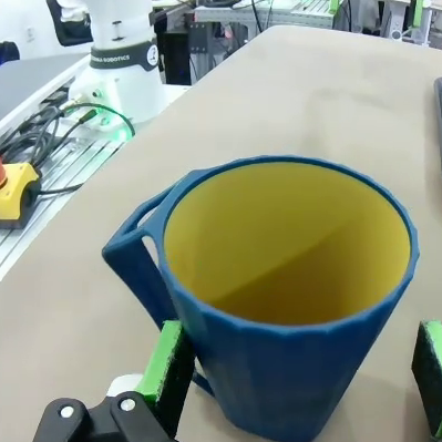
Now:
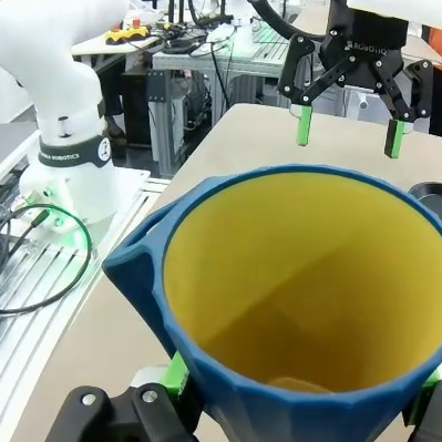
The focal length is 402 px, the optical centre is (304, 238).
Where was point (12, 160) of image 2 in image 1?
[61, 79]
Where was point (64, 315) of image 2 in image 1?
hidden
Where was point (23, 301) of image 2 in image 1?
[65, 184]
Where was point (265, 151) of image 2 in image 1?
[301, 52]
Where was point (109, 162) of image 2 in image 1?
[156, 68]
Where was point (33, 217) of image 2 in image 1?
[81, 115]
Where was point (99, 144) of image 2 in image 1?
[148, 49]
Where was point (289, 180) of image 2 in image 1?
moved
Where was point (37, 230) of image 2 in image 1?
[83, 129]
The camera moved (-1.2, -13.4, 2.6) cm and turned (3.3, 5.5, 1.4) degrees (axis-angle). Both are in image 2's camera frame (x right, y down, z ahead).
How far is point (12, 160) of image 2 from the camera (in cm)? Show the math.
Match in image 1: (61, 79)
Lens distortion: too large to triangulate
Depth by eye ≈ 64.4 cm
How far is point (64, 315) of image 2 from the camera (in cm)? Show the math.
Match in image 1: hidden, so can't triangulate
Depth by eye ≈ 47.2 cm
